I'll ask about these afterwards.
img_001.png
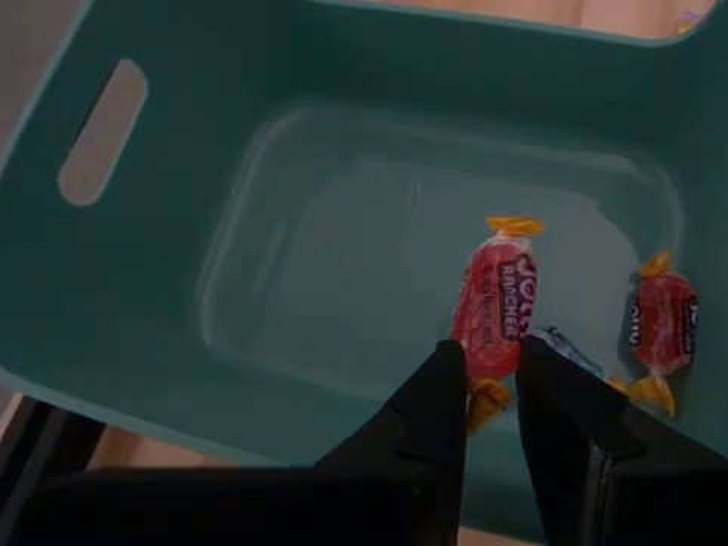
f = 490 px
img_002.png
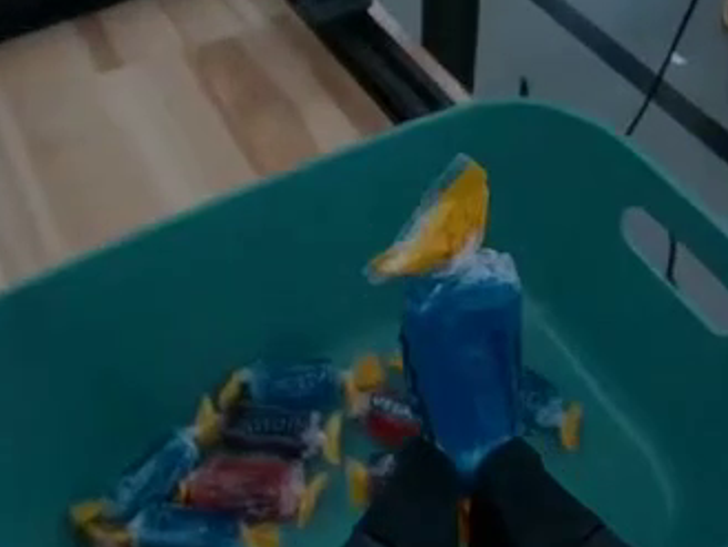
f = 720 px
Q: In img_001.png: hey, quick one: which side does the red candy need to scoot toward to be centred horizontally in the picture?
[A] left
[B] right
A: A
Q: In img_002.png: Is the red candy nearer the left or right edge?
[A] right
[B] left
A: B
